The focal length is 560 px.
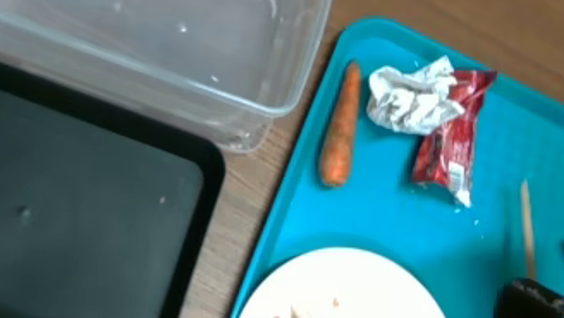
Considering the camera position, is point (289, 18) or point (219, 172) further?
point (289, 18)

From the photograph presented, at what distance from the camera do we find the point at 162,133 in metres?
0.446

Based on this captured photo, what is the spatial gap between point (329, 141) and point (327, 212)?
0.197ft

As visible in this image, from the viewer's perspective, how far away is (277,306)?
1.479 ft

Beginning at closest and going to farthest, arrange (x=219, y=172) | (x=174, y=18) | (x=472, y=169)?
(x=219, y=172), (x=174, y=18), (x=472, y=169)

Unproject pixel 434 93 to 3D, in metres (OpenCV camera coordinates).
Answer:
(0.132, -0.058, 0.498)

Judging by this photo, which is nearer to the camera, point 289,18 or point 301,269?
point 301,269

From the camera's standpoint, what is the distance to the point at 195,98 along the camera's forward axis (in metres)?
0.412

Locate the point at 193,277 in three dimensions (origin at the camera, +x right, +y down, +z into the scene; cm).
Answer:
(-7.0, 9.2, 44.2)

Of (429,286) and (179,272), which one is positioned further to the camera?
(429,286)

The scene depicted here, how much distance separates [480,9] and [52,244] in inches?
18.99

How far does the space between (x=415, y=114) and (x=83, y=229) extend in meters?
0.291

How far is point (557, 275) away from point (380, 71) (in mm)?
249

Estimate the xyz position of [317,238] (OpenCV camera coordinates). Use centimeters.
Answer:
(2.8, 6.5, 48.1)

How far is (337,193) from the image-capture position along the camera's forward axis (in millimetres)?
497

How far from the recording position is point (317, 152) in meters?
0.498

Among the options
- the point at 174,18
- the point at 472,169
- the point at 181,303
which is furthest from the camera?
the point at 472,169

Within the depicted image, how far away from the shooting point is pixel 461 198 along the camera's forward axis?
1.690ft

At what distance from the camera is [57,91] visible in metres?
0.431

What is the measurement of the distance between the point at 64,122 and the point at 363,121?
0.866 feet

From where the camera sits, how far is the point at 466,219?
53.0 centimetres

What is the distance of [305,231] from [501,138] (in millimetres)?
226

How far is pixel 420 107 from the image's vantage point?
492 mm
